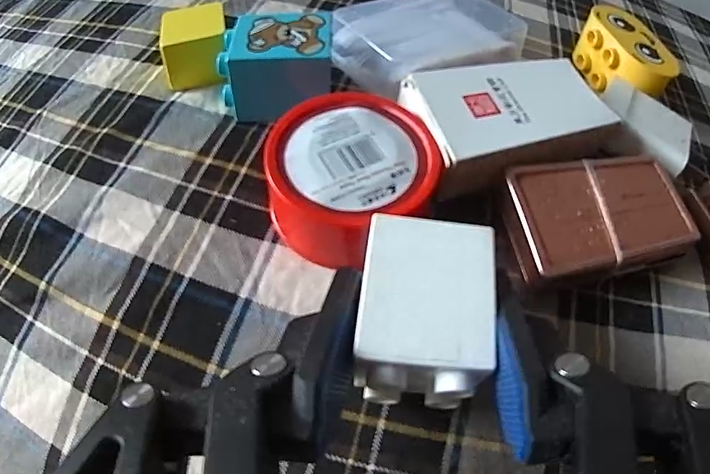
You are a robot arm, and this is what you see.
If a radar at the camera scanned the scene, which of the teal block near [273, 60] or the white block near [426, 321] would give the shorter echo delay?
1: the teal block
2: the white block
2: the white block
Suppose a laser rangefinder on the camera measures both. Which reflection returns later, the white block near [426, 321] or the teal block near [273, 60]?
1: the white block
2: the teal block
2: the teal block
